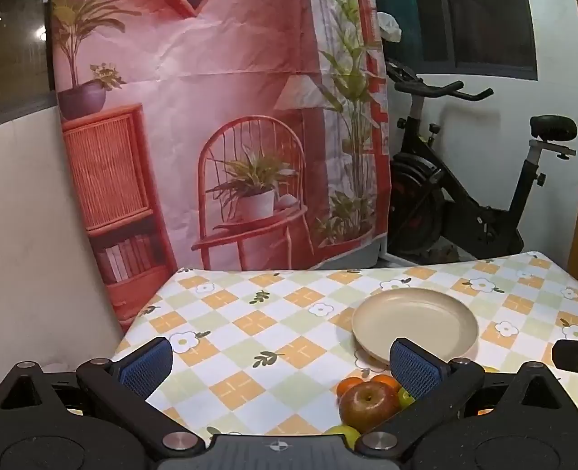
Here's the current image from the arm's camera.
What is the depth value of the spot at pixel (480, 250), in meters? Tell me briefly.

Around 1.324 m.

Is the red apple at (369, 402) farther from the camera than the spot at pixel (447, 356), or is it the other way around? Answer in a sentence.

I'd go with the spot at pixel (447, 356).

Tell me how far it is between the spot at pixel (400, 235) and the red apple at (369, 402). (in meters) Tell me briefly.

Approximately 1.409 m.

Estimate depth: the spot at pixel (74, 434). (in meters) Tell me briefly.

Maybe 0.049 m.

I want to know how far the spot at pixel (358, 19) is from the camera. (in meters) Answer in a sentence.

That's 1.174 m.

